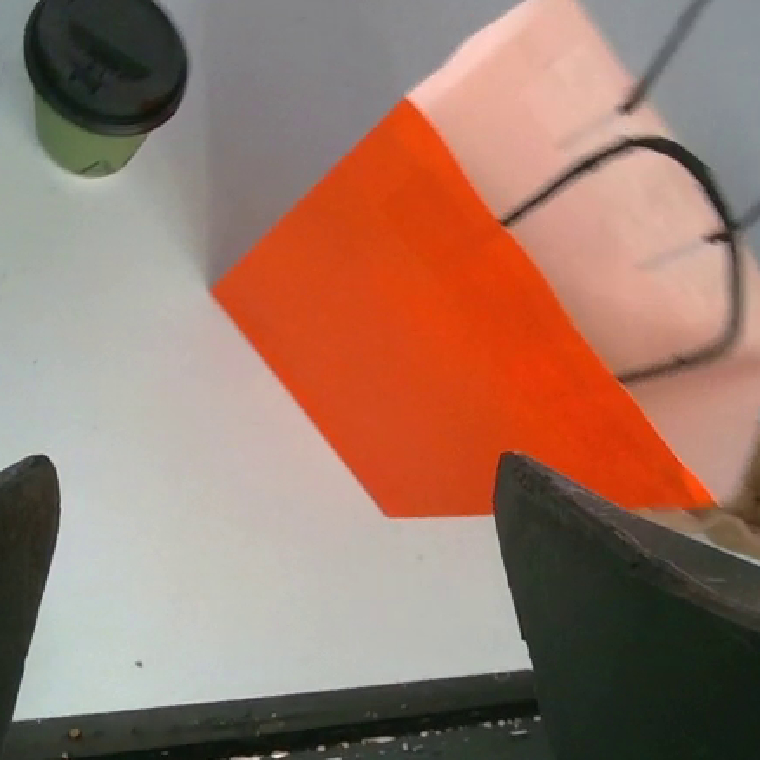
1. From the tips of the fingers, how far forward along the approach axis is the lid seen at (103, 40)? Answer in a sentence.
The gripper's remaining advance to be level with the lid seen at (103, 40) is 0.313 m.
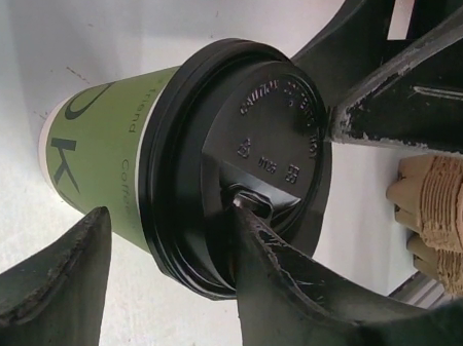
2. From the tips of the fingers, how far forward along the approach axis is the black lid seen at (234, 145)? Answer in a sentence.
The gripper's remaining advance to be level with the black lid seen at (234, 145) is 0.009 m.
